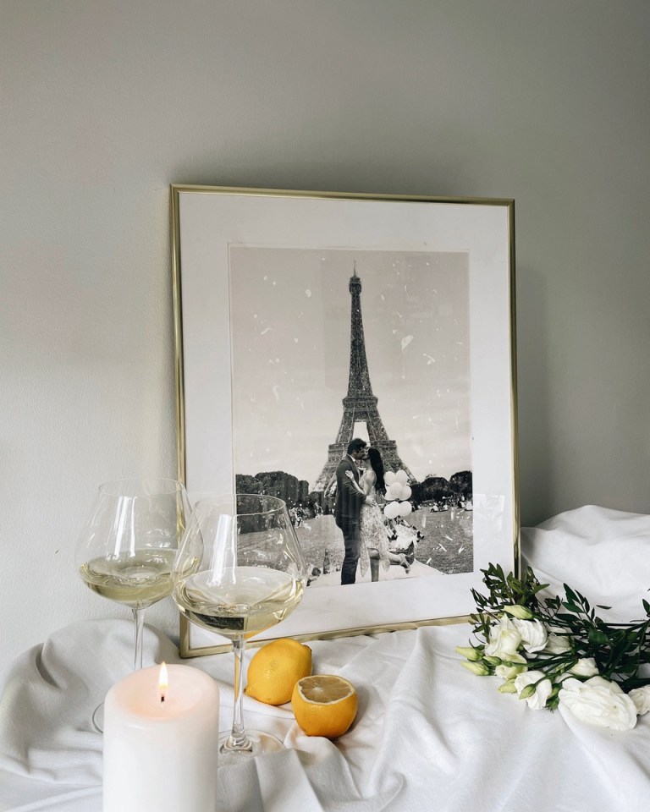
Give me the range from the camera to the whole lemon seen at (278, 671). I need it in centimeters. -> 88.6 cm.
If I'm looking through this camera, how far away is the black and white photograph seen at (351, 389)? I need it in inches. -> 39.9 in.
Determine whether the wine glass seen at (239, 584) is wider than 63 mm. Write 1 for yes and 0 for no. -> 1
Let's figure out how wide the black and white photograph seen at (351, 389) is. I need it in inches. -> 13.3 in.
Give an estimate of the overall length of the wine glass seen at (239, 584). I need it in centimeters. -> 20.0 cm.
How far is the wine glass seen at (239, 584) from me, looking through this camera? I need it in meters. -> 0.788 m.
